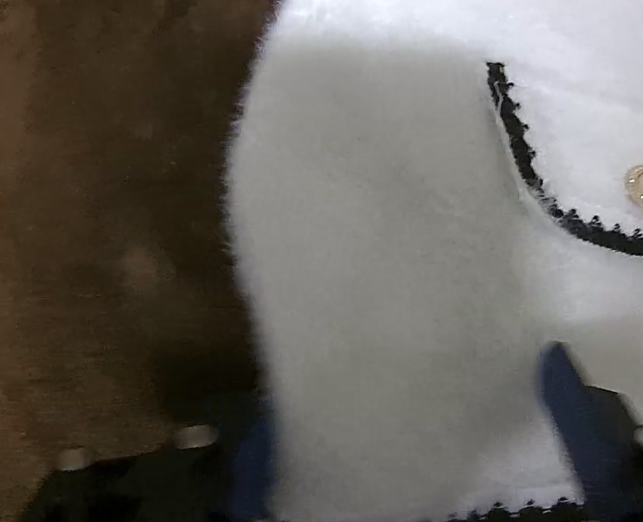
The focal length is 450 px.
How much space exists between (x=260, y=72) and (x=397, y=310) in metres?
0.078

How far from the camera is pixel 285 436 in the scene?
10.3 centimetres

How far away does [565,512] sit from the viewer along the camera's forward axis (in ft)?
0.300

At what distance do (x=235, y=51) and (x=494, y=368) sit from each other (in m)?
0.116

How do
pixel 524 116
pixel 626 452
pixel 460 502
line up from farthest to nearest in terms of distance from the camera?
pixel 524 116 → pixel 460 502 → pixel 626 452

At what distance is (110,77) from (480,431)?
0.147 m

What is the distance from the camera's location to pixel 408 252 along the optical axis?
10.9 centimetres

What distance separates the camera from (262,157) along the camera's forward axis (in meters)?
0.116

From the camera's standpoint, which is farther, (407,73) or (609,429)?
(407,73)

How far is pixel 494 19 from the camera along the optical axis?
127 millimetres

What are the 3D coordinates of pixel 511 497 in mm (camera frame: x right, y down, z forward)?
(44, 61, 94)

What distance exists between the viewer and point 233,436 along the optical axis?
3.30 inches

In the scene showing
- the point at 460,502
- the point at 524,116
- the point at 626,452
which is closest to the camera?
the point at 626,452

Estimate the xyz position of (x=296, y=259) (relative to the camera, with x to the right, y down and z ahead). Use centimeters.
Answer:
(-0.6, 0.0, 11.0)

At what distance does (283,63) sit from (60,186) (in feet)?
0.248

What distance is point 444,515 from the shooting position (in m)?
0.094

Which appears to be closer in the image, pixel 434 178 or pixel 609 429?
pixel 609 429

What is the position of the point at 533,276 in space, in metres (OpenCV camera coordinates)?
(0.055, 0.004, 0.107)

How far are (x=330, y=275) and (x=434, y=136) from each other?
0.157ft

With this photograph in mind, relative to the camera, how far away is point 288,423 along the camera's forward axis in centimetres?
10.3

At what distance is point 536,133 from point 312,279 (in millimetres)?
76

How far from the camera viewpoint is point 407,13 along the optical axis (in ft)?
0.415

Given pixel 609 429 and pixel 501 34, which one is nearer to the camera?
pixel 609 429
